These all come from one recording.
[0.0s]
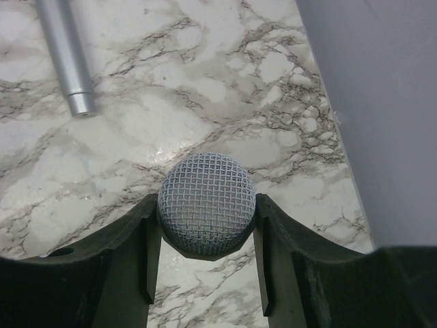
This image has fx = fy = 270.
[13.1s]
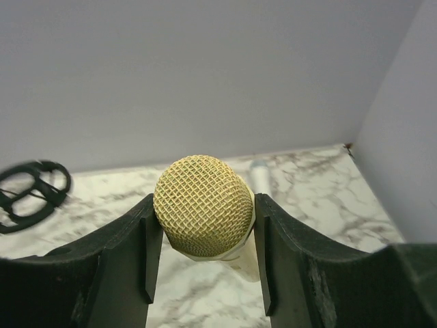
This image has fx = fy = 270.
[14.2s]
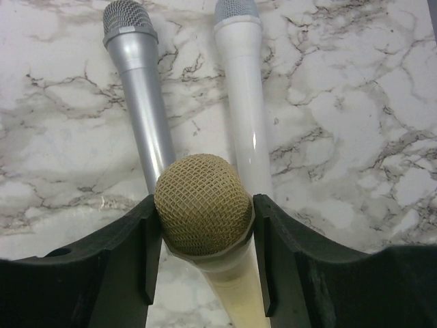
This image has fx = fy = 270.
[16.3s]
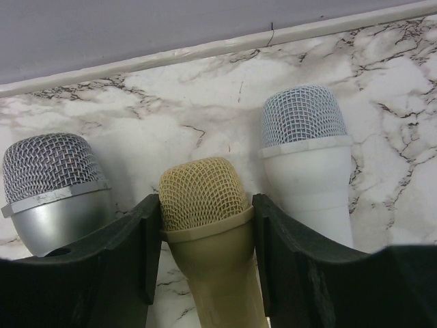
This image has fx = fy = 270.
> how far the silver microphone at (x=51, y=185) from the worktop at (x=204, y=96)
about 4.0 inches
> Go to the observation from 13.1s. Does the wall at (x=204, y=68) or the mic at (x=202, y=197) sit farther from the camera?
the wall
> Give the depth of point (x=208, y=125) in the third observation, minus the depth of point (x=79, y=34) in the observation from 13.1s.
-6.3 inches
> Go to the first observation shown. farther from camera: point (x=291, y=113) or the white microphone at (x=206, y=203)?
point (x=291, y=113)
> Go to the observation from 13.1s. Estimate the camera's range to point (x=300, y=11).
about 18.1 inches
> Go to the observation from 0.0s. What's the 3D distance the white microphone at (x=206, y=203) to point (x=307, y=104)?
about 13.1 inches
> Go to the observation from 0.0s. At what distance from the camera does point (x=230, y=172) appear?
about 4.4 inches
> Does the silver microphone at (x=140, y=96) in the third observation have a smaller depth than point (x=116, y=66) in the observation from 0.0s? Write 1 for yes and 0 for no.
1
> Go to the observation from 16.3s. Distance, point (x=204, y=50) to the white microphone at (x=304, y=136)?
about 3.8 inches
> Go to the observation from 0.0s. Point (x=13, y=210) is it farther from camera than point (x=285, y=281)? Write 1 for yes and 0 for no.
1
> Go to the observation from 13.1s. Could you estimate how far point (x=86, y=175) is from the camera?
about 25.8 inches
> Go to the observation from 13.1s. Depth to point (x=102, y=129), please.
about 23.0 inches
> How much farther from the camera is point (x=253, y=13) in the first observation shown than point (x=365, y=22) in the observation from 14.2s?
2.4 inches
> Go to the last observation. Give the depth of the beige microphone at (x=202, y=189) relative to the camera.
about 4.8 inches
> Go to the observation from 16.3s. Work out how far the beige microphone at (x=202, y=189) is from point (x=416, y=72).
about 6.7 inches
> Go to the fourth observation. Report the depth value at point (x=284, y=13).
about 7.0 inches
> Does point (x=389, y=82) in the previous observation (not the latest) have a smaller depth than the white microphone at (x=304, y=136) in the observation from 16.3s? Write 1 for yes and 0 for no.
0
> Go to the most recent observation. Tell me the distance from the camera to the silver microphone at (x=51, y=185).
about 4.9 inches
